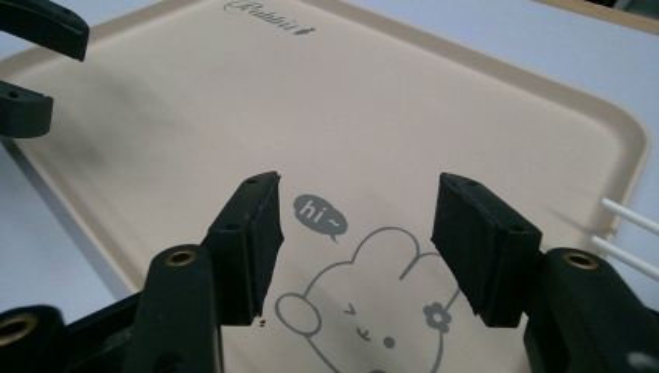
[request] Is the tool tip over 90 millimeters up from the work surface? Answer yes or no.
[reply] No.
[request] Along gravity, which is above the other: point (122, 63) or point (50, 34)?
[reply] Point (50, 34).
